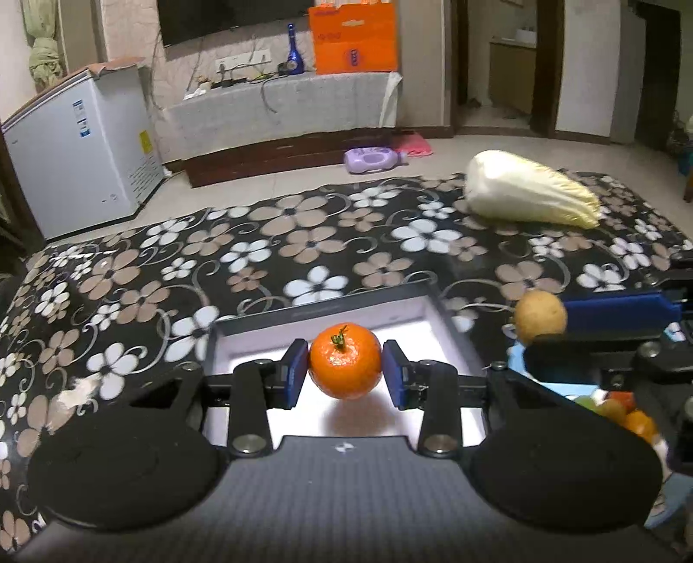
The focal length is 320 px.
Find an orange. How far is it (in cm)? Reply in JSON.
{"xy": [345, 354], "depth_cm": 14.7}
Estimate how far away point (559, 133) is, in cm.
211.6
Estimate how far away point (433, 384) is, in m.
0.091
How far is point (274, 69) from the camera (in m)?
1.654
